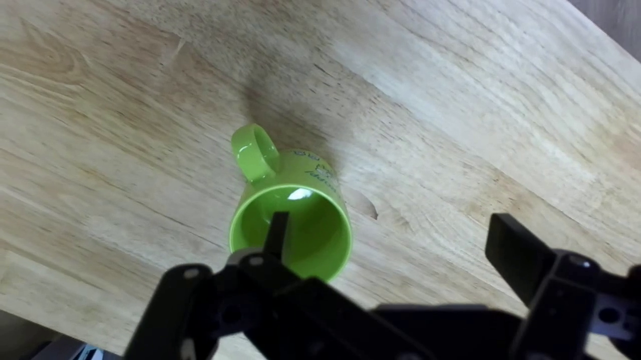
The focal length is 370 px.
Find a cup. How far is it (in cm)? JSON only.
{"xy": [292, 183], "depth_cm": 24.1}
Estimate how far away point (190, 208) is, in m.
0.340
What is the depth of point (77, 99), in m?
0.302
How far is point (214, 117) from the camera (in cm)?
31.3
